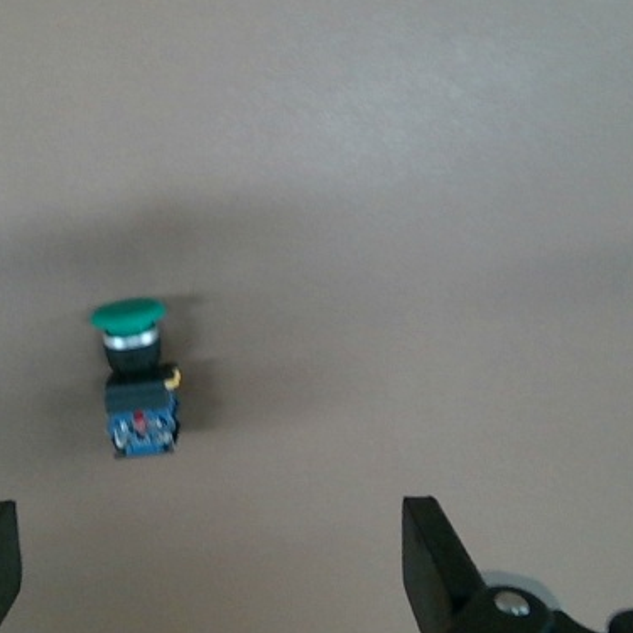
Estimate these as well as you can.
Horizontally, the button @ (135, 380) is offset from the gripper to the left.
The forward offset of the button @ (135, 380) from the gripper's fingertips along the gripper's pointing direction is 7 inches.
